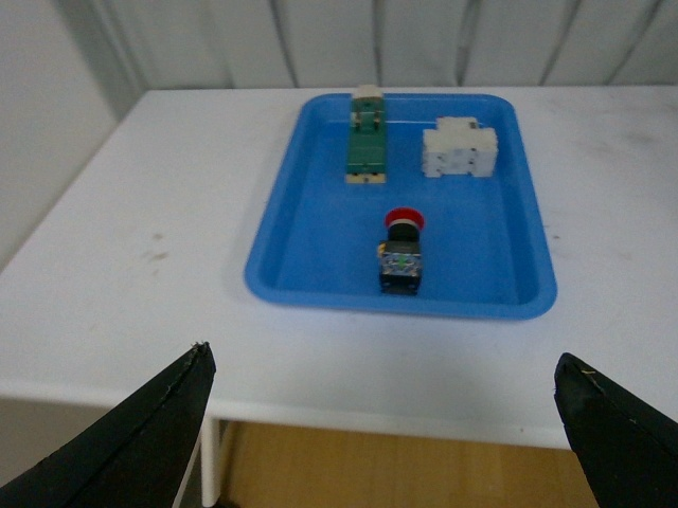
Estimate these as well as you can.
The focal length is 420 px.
side-to-side offset of the white block near (459, 150) from fingertips

Right: 4.9 inches.

Left or right of the claw is the button?

Right.

Which direction, left or right, aligns the end effector with the blue tray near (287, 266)?

Left.

What distance along the pointing axis separates the jaws from the white block near (459, 150)?

Roughly 15.2 inches.

if the hand moves 9 inches straight ahead, does it still fall short of the green-topped switch block near (367, 148)
(yes/no)

Yes.

Gripper pointing at the green-topped switch block near (367, 148) with under 2 inches of offset from its axis? (yes/no)

No.

